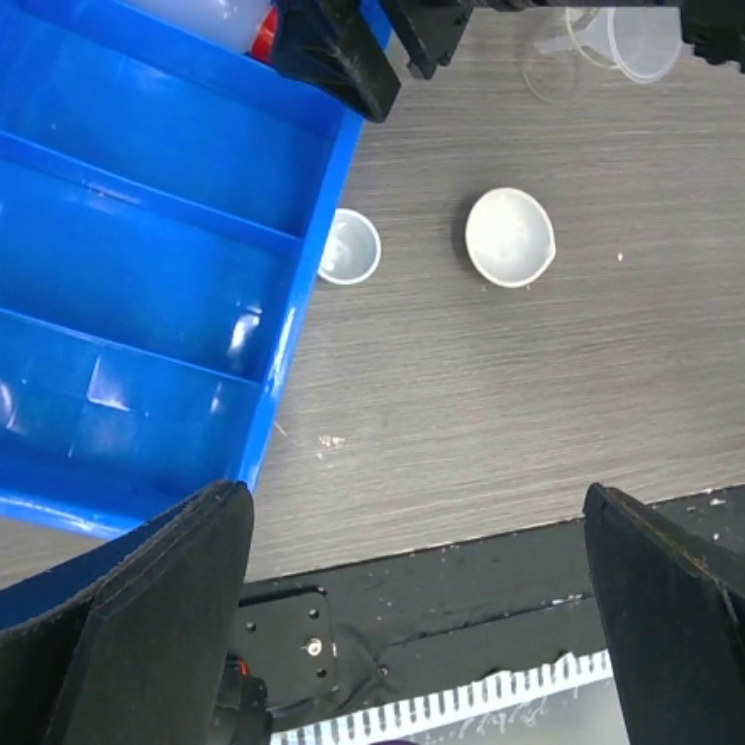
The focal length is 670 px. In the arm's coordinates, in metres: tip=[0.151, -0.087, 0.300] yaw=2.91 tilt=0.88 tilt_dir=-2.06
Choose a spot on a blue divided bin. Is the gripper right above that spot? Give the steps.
Blue divided bin: at (115, 187)
Where the gripper would land: (283, 421)
Error right in the picture ≈ -0.092 m
Error up in the picture ≈ 0.129 m
Picture right, in the arm's axes = (cos(yaw), sin(yaw)) = (cos(2.91), sin(2.91)) = (-0.973, 0.230)
Picture up, in the arm's axes = (-sin(yaw), cos(yaw)) = (-0.230, -0.973)
Move = error right * picture right + error up * picture up = -0.092 * (-0.973, 0.230) + 0.129 * (-0.230, -0.973) = (0.060, -0.147) m
New position = tip + move = (0.151, -0.087) + (0.060, -0.147) = (0.211, -0.234) m
Distance to move = sqrt(0.060^2 + (-0.147)^2) = 0.159 m
Lined up (within 0.02 m)? 0.159 >= 0.02, so no
